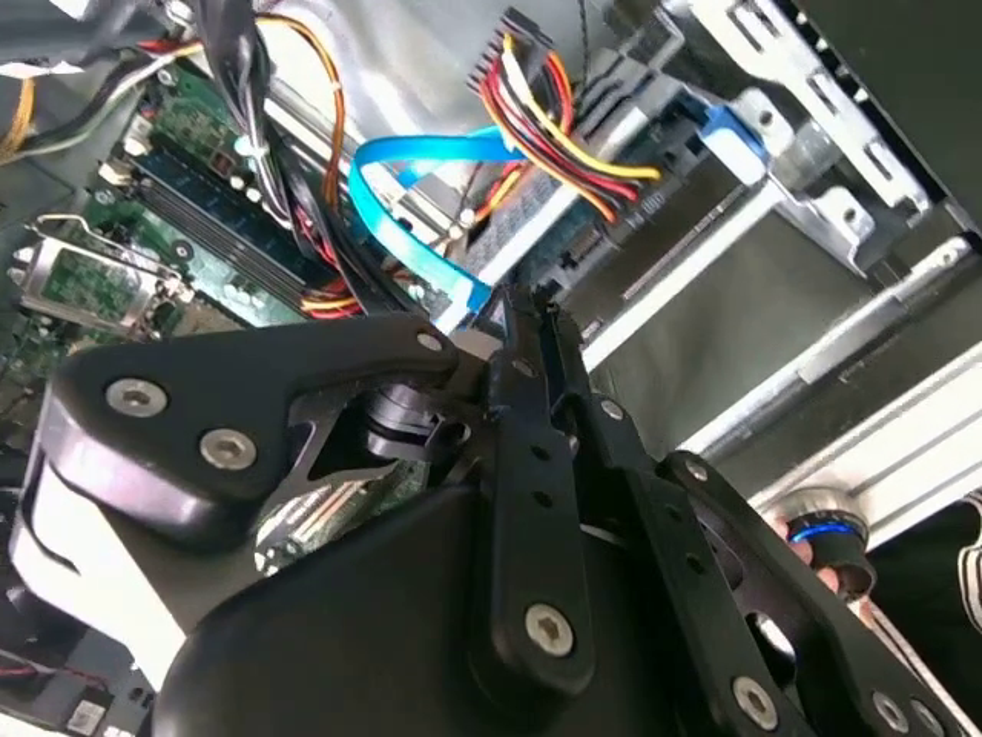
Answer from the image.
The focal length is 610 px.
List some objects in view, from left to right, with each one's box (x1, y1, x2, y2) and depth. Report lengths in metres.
- green computer motherboard: [0, 66, 305, 448], 0.281 m
- black RAM slot: [132, 147, 331, 306], 0.288 m
- black cable bundle: [196, 0, 419, 313], 0.204 m

